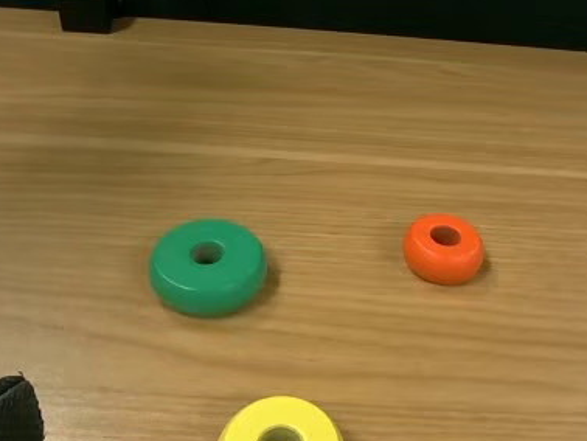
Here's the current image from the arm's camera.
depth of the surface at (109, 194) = 37.6 centimeters
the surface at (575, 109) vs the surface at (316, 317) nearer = The surface at (316, 317)
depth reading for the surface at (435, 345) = 29.3 centimeters
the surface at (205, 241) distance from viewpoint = 31.6 centimeters
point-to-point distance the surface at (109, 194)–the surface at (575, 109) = 37.7 centimeters
